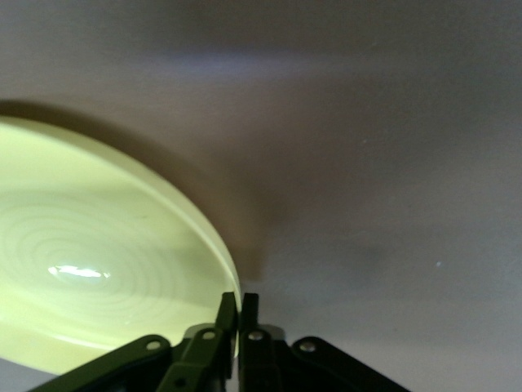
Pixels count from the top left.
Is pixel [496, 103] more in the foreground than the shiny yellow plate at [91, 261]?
Yes.
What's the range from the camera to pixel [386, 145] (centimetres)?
About 10.9 cm.
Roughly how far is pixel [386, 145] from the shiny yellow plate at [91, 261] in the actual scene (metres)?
About 0.147 m.
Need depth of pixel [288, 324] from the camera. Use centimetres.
About 18.0 cm.
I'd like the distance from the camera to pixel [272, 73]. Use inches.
About 3.9 in.
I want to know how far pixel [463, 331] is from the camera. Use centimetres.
About 16.9 cm.
